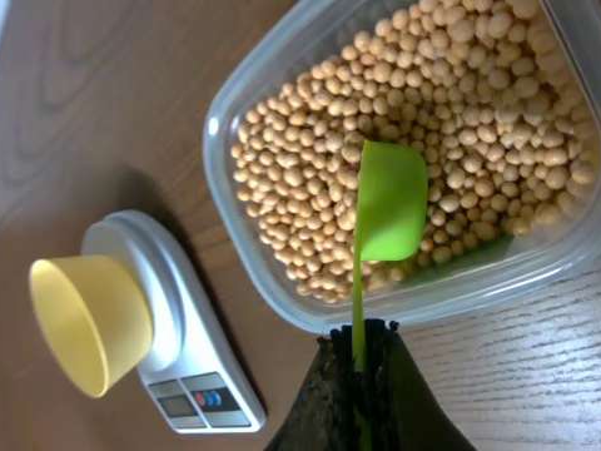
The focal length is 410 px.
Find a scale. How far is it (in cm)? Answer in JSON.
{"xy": [195, 383], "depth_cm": 36.0}
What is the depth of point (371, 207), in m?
0.14
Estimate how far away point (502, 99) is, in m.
0.14
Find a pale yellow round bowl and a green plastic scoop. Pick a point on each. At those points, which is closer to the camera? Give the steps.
Pale yellow round bowl: pixel (90, 302), depth ≈ 29.2 cm
Green plastic scoop: pixel (393, 177), depth ≈ 14.6 cm
Depths: 14.6 < 29.2
Closer: green plastic scoop
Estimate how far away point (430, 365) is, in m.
0.24
